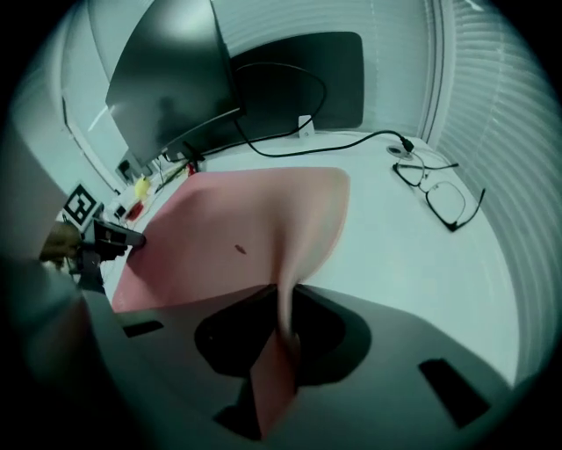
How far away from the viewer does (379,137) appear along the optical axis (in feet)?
0.835

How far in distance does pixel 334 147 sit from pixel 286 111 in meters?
0.165

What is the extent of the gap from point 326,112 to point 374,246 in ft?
1.098

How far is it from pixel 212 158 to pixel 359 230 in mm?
477

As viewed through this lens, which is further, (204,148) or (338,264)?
(204,148)

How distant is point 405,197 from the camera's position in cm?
14.8

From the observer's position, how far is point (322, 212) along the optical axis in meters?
0.158

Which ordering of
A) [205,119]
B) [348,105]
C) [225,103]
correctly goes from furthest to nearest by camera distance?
1. [348,105]
2. [205,119]
3. [225,103]

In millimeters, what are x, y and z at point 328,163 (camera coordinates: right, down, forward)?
(85, -107, 226)

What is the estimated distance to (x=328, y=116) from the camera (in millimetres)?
276

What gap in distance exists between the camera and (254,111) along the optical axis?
0.985ft

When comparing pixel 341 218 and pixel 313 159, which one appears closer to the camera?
pixel 341 218

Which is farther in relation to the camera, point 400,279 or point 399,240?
point 399,240

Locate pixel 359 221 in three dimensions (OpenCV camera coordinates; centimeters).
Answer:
(9.2, 0.0, 14.7)

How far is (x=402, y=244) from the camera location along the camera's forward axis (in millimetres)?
116

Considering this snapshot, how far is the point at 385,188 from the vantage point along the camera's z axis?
165 millimetres

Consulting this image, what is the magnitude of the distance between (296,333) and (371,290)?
0.078m

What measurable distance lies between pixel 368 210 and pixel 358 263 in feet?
0.237

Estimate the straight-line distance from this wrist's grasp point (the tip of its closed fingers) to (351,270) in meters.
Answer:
0.077

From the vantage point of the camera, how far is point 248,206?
190mm

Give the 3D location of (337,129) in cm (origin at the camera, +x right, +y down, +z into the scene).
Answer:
(14.8, -25.0, 30.1)

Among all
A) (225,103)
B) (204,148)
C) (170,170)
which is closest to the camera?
(225,103)

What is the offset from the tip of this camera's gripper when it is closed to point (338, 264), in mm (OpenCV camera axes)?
(64, -9, 19)

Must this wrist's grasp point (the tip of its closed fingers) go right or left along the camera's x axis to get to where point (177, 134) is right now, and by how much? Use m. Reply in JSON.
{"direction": "left", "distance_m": 0.256}

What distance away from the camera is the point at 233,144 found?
0.399 m

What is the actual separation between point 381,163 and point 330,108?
0.633ft
